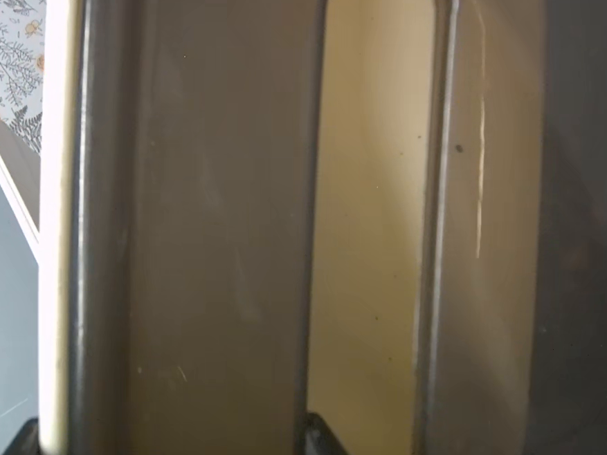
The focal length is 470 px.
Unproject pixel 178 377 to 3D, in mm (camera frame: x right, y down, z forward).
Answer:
(-23, 25, 84)

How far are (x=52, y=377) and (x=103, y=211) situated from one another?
2.7cm

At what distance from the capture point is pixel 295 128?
0.285 feet

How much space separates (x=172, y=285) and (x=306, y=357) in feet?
0.095

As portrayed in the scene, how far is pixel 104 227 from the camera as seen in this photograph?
74 millimetres

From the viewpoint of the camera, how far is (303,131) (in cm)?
8.8

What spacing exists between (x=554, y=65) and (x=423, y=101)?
0.021 m

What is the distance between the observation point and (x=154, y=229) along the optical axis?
80 mm

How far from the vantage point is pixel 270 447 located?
9.1cm

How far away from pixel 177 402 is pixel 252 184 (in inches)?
1.55

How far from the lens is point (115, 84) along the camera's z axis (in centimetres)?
7.1

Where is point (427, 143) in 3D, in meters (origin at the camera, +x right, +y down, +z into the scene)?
(0.022, -0.016, 0.100)

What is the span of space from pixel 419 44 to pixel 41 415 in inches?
3.66

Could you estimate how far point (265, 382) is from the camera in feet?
0.296

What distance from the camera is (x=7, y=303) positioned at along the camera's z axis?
0.193 m

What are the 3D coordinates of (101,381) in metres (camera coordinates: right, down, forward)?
(-0.035, 0.025, 0.077)

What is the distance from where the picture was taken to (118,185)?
7.5 cm
